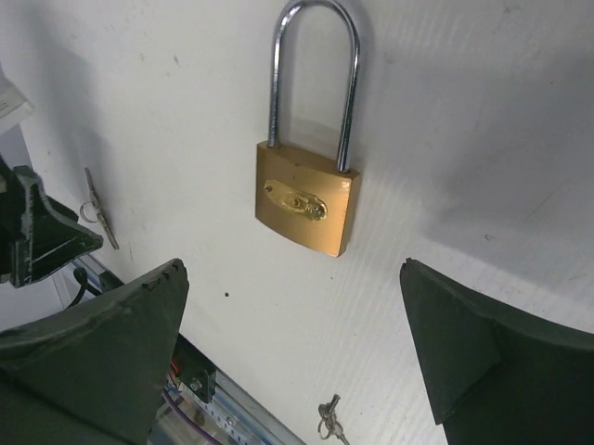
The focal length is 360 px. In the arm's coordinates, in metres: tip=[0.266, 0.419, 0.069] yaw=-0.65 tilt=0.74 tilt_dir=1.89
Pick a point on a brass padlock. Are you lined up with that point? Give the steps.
Brass padlock: pixel (306, 190)
Going straight down, the gripper lands at: (341, 233)
Gap right in the picture: about -0.018 m
Gap up in the picture: about 0.019 m
Picture right, in the arm's axes = (cos(yaw), sin(yaw)) = (cos(-0.65), sin(-0.65)) = (0.796, -0.605)
Picture up, in the arm's axes = (-sin(yaw), cos(yaw)) = (0.605, 0.796)
Move = gap right * picture right + gap up * picture up = -0.018 * (0.796, -0.605) + 0.019 * (0.605, 0.796) = (-0.003, 0.026) m
New position = tip + move = (0.266, 0.419) + (-0.003, 0.026) = (0.263, 0.445) m
Distance to move = sqrt((-0.003)^2 + 0.026^2) = 0.026 m
Lined up (within 0.02 m)? 0.026 >= 0.02, so no
